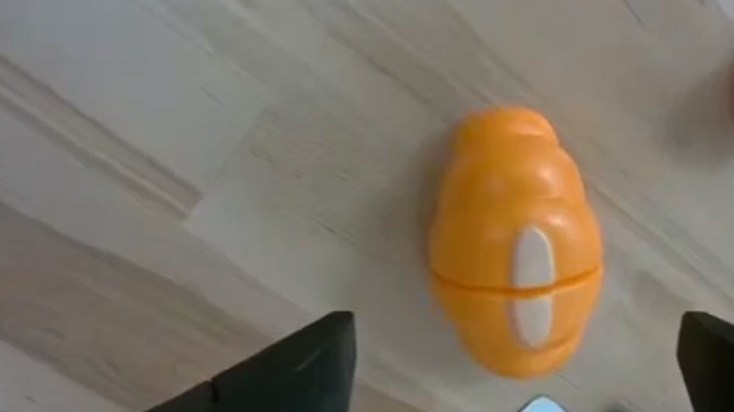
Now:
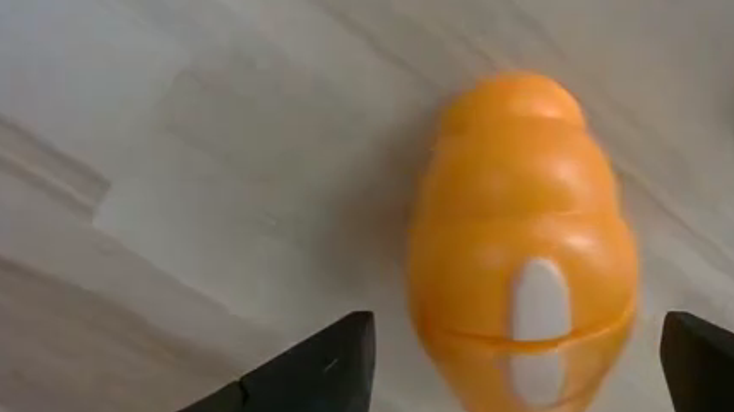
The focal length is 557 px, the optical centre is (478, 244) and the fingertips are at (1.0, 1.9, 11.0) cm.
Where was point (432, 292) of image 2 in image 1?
[451, 261]
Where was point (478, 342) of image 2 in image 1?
[488, 293]
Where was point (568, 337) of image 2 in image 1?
[554, 287]
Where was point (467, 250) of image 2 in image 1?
[482, 224]
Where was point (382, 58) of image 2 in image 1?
[412, 99]
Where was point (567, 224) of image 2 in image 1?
[550, 206]
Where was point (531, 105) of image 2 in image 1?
[521, 127]
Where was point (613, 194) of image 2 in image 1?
[580, 187]
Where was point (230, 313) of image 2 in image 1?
[286, 300]
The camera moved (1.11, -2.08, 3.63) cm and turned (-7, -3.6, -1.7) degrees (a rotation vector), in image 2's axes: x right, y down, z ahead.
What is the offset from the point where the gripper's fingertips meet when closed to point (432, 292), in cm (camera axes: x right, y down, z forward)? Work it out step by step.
Match in image 1: (451, 261)
Lens distortion: small
With the camera's turn undone = (451, 261) rotated by (7, 3.6, 1.7) degrees = (487, 193)
Parallax in y = 193 - 292 = -99 px
Pixels from centre = 193 - 244 = -51 px
Depth = (focal length * move down - pixels from centre * move ahead) / parallax = (557 * (-2.08) - (-51) * 3.63) / (-99) = (-1158.56 - (-185.13)) / (-99) = -973.43 / (-99) = 9.8 cm
Right of the camera = (x - centre x) * depth / focal length = (432 - 478) * 9.8 / 557 = -0.8 cm
Down from the camera = (y - centre y) * depth / focal length = (292 - 244) * 9.8 / 557 = 0.8 cm
From the fingertips = (right, down, depth) - fingertips = (-0.8, 0.8, 9.8) - (1.0, 1.9, 11.0) = (-1.8, -1.1, -1.2) cm
Between the fingers? maybe
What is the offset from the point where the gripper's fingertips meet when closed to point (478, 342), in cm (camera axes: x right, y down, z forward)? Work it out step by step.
Match in image 1: (488, 293)
Lens distortion: small
With the camera's turn undone = (488, 293) rotated by (7, 3.6, 1.7) degrees = (523, 226)
Parallax in y = 226 - 342 = -116 px
Pixels from centre = 226 - 244 = -18 px
Depth = (focal length * move down - pixels from centre * move ahead) / parallax = (557 * (-2.08) - (-18) * 3.63) / (-116) = (-1158.56 - (-65.34)) / (-116) = -1093.22 / (-116) = 9.4 cm
Right of the camera = (x - centre x) * depth / focal length = (478 - 478) * 9.4 / 557 = 0.0 cm
Down from the camera = (y - centre y) * depth / focal length = (342 - 244) * 9.4 / 557 = 1.7 cm
From the fingertips = (right, down, depth) - fingertips = (0.0, 1.7, 9.4) - (1.0, 1.9, 11.0) = (-1.0, -0.2, -1.6) cm
Between the fingers? yes
